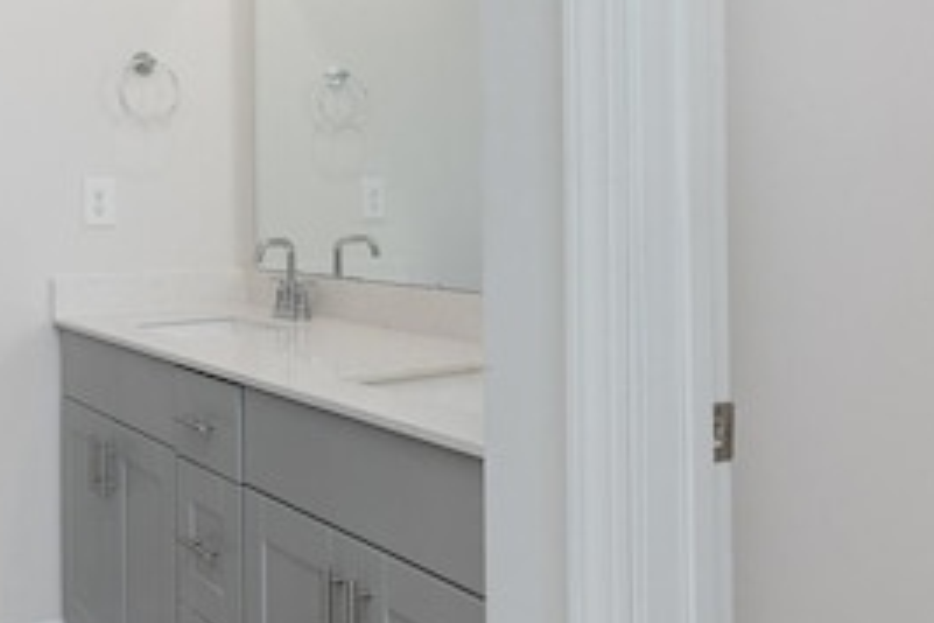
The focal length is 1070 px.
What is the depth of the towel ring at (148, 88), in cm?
281.6
